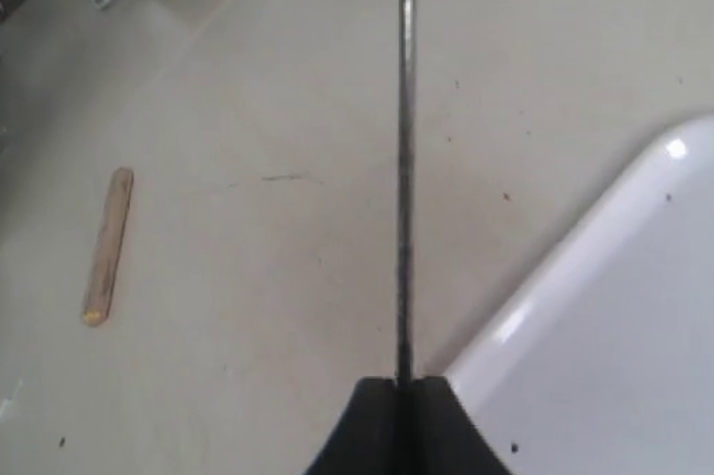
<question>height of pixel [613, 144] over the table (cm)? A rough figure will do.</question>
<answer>0</answer>
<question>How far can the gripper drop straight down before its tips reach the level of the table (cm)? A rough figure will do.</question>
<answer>13</answer>
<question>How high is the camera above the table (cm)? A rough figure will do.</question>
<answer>23</answer>
